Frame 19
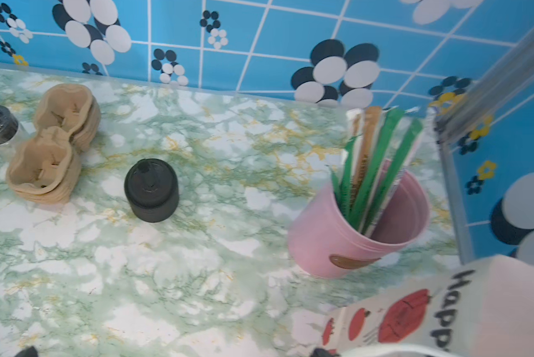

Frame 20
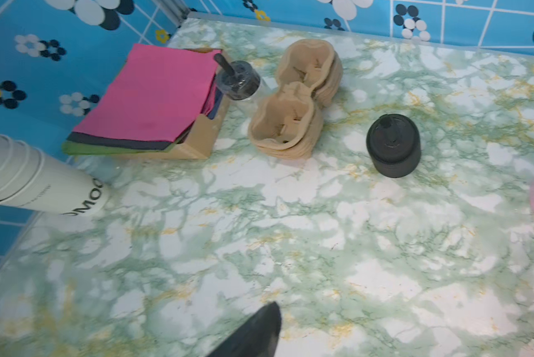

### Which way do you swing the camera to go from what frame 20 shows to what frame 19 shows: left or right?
Right

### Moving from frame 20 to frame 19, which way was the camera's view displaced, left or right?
Right

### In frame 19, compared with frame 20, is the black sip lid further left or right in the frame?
Left

